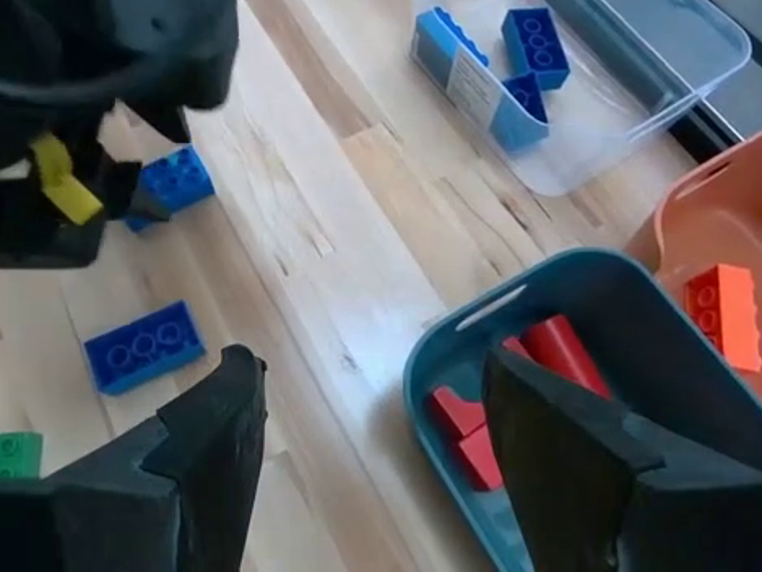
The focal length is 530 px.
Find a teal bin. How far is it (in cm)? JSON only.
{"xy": [666, 374], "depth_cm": 28.1}
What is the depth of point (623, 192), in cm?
37.7
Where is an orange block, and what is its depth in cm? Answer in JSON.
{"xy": [722, 290], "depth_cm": 31.1}
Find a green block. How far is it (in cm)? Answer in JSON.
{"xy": [4, 452], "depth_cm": 29.0}
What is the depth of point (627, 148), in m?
0.379
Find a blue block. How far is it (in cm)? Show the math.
Position in the image: (143, 350)
Edges: (92, 372), (193, 328)
Size in pixels = √((193 - 92)² + (372 - 328)²) = 110 px
True size ≈ 6.4 cm
Depth = focal length · true size / size in pixels = 530 · 6.4 / 110 = 30.8 cm
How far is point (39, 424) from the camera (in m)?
0.317
